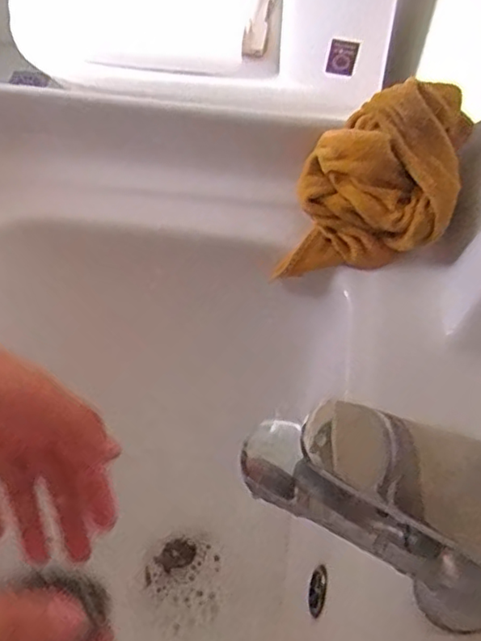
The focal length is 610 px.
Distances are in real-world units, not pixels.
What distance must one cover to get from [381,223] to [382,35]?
0.674 metres

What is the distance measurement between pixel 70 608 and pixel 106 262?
0.261 metres

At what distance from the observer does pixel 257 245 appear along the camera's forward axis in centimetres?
44.4

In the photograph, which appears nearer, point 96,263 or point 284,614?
point 284,614

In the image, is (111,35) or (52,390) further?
(111,35)

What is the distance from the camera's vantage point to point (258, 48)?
107.9cm

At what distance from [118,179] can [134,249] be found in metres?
0.054

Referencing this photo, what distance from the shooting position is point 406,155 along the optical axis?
0.380m

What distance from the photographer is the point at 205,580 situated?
1.350ft

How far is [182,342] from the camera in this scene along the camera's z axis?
46.6 cm

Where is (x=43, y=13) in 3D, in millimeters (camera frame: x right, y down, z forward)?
(-496, -773, 1558)

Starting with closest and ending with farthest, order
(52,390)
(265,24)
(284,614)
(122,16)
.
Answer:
(52,390)
(284,614)
(265,24)
(122,16)

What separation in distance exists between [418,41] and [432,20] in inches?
3.07

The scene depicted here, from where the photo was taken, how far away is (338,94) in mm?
1016

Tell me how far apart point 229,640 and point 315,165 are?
1.035 ft

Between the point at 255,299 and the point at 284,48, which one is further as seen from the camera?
the point at 284,48

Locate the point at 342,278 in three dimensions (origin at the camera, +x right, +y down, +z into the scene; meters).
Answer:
(0.071, -0.029, 0.425)

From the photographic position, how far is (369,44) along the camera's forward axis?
3.155ft

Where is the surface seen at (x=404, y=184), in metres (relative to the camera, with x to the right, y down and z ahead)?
(0.104, -0.086, 0.388)

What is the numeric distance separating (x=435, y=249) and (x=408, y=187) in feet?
0.156

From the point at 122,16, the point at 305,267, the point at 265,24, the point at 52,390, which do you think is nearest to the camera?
the point at 52,390

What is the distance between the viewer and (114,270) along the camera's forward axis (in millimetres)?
465

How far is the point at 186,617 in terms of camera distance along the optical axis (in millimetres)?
400
